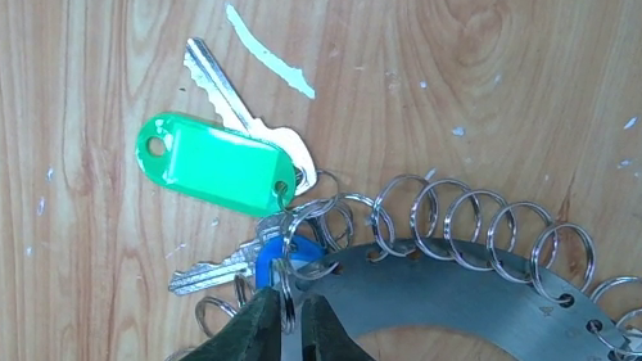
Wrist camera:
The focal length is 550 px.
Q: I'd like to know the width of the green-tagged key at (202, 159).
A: 0.021 m
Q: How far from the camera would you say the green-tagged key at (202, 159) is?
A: 0.160 m
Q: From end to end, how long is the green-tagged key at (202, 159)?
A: 0.049 m
